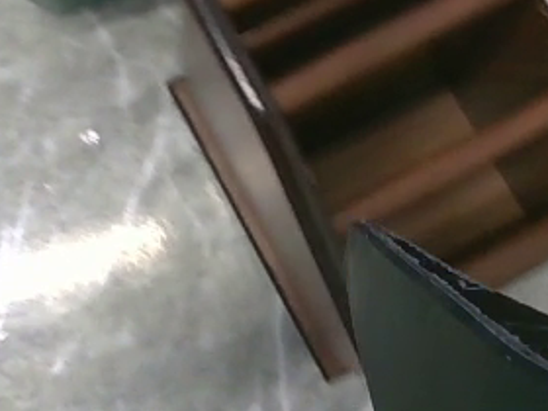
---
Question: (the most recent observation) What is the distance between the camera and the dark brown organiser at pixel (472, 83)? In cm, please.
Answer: 32.4 cm

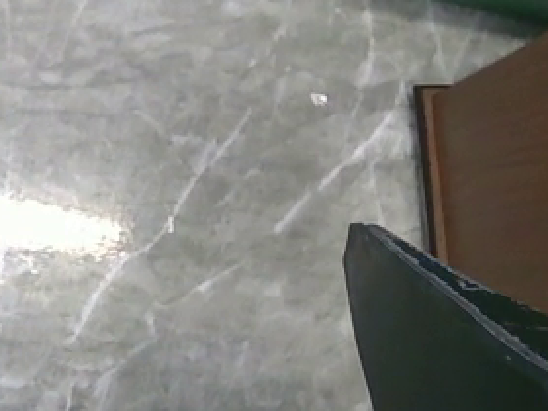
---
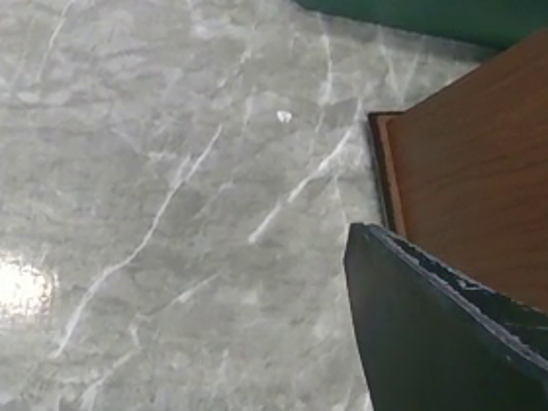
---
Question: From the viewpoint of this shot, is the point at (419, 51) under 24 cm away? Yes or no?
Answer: no

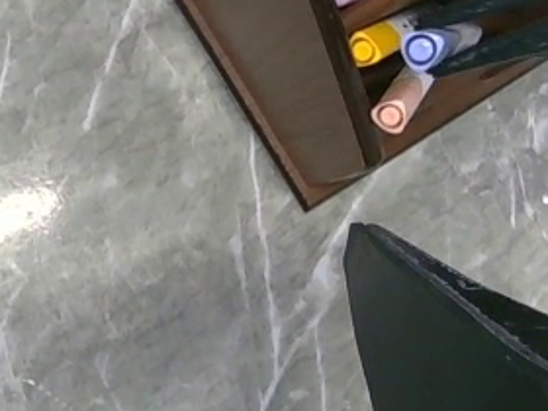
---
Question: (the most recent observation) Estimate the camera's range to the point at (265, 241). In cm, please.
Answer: 36.5 cm

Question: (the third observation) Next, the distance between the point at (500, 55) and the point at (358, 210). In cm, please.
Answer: 11.6 cm

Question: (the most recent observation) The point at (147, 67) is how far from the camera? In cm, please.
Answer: 35.6 cm

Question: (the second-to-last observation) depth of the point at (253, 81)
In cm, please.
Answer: 38.6 cm

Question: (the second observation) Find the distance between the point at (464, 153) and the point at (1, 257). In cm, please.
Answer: 20.3 cm

